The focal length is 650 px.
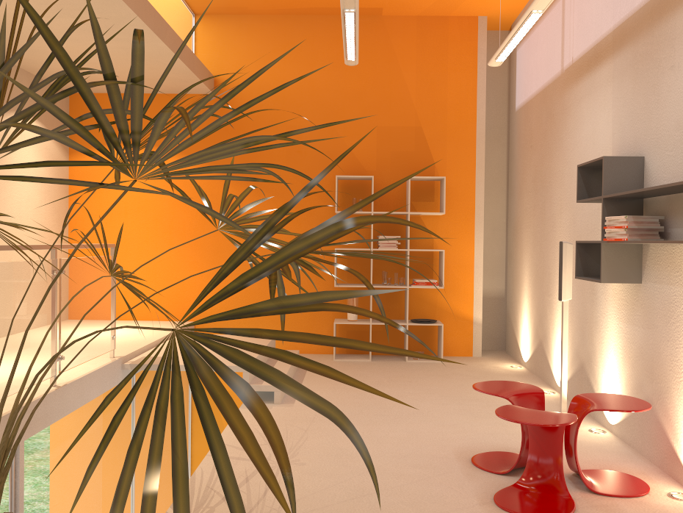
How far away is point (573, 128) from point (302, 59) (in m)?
3.32

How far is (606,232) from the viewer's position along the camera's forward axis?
3941 mm

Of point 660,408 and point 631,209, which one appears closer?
point 660,408

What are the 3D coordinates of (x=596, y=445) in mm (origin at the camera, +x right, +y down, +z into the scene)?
(1651, 1219, 4218)

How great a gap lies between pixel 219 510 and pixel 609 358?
2.89m

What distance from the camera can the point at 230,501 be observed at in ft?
3.48

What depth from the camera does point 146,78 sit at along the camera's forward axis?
6725 millimetres

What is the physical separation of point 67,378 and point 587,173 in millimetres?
3809

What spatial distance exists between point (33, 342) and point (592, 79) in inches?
169

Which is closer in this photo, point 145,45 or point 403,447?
point 403,447

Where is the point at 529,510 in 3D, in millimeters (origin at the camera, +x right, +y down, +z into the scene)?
(905, 1223, 3147)

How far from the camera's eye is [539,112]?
639 cm

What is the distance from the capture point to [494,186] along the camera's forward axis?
786 cm

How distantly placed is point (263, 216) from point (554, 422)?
67.2 inches

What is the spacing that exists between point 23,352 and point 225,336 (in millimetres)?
3076

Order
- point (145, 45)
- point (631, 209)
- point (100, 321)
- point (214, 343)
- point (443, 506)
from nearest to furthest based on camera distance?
point (214, 343)
point (443, 506)
point (631, 209)
point (100, 321)
point (145, 45)

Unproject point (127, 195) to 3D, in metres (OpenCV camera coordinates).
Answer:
(-2.45, -0.70, 7.46)

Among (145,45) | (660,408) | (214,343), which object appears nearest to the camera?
(214,343)

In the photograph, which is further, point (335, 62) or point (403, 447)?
point (335, 62)

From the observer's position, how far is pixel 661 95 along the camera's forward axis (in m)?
3.81

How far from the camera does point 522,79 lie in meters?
7.06

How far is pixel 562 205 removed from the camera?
5644mm

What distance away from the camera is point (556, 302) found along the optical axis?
5778 millimetres
